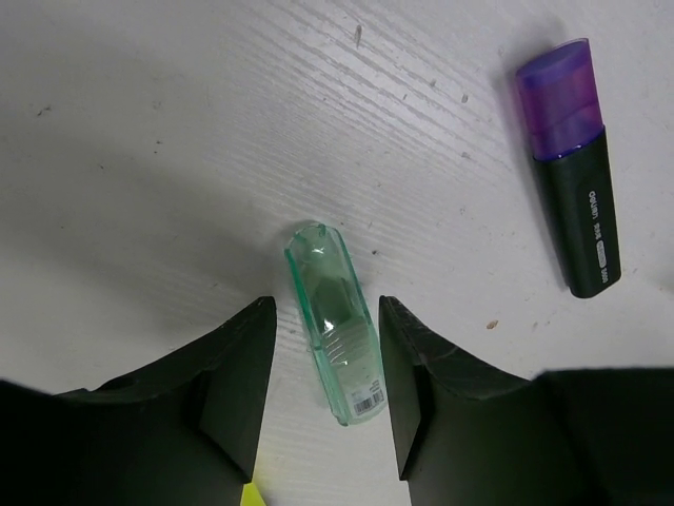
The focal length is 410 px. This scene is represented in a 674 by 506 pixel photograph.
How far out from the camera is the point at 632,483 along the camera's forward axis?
1.14 inches

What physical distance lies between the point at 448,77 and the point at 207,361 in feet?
0.385

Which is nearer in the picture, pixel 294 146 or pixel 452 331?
pixel 294 146

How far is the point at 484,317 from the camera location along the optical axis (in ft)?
0.600

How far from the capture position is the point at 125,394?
0.206 feet

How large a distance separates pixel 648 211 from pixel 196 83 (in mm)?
198

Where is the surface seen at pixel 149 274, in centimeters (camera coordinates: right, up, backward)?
(-6.3, -0.5, -13.5)

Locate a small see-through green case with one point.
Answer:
[335, 327]

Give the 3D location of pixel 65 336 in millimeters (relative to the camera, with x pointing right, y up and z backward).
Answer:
(-90, -26, -134)

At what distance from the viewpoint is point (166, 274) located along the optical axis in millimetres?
136

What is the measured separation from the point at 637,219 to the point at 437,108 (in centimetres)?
11.8

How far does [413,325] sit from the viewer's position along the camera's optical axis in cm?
11.0

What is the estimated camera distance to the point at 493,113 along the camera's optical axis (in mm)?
148

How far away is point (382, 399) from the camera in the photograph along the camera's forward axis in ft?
0.548

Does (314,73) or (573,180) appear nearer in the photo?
(314,73)

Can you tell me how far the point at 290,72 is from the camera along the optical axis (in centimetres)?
12.5

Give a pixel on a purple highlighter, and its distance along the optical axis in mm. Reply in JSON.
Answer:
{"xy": [574, 179], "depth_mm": 150}

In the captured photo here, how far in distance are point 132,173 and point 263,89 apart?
0.047m

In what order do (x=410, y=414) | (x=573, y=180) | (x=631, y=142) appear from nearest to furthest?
(x=410, y=414), (x=573, y=180), (x=631, y=142)
